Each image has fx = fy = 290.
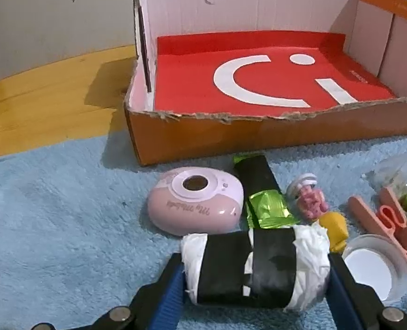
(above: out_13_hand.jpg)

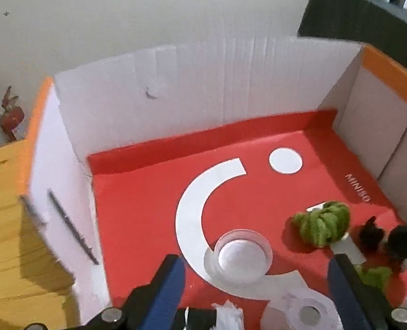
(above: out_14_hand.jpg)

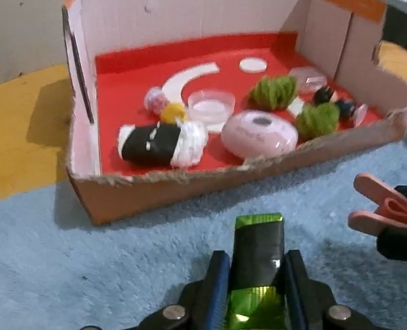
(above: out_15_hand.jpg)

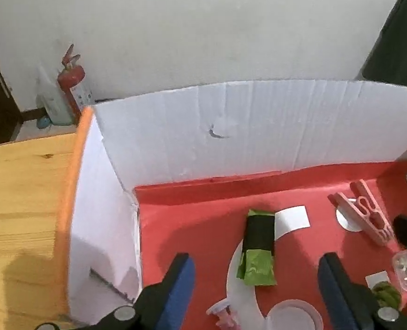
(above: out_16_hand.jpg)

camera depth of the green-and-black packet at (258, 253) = 19cm.
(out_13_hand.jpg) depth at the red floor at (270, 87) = 27cm.
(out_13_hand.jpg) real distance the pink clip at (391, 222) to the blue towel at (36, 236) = 22cm.
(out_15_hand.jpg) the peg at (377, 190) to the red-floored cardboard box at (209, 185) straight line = 10cm.
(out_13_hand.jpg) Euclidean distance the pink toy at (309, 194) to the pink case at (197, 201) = 6cm.
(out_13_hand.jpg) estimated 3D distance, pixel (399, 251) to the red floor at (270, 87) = 20cm.
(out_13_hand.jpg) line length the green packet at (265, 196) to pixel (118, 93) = 21cm.
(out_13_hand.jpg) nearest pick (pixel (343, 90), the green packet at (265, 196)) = The green packet at (265, 196).
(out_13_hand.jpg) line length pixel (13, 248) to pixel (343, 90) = 32cm.
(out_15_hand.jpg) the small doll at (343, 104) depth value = 22cm.
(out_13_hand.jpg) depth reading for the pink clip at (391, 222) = 14cm.
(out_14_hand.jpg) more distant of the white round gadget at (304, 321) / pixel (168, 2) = Pixel (168, 2).
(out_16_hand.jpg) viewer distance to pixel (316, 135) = 19cm.
